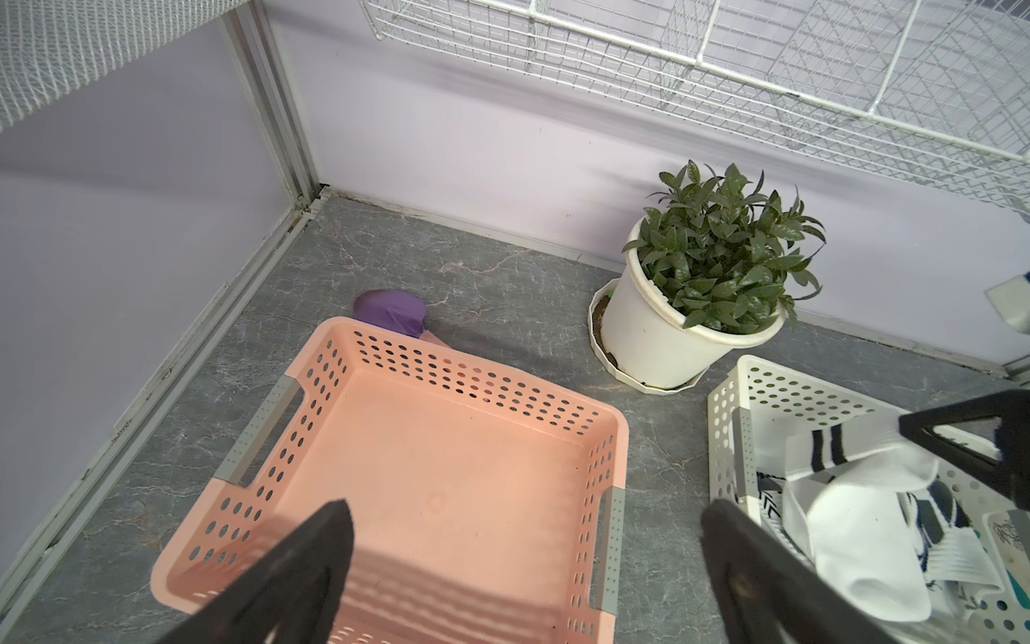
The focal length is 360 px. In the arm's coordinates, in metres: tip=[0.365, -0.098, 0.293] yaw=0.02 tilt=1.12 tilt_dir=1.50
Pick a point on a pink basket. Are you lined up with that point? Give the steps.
Pink basket: pixel (473, 461)
Going straight down, the gripper lands at: (460, 580)
Offset right in the image ≈ 0.004 m
Offset up in the image ≈ 0.094 m
Image right, in the arm's axes = (cos(yaw), sin(yaw)) = (cos(0.02), sin(0.02)) = (1.000, 0.020)
Image up, in the arm's axes = (-sin(yaw), cos(yaw)) = (-0.020, 1.000)
Move = offset right · image right + offset up · image up = 0.004 · (1.000, 0.020) + 0.094 · (-0.020, 1.000) = (0.002, 0.094) m
Target = tip + move = (0.365, -0.098) + (0.002, 0.094) = (0.367, -0.004) m
Distance to move = √(0.002² + 0.094²) = 0.094 m
Lined up (within 0.02 m)? 0.094 ≥ 0.02, so no
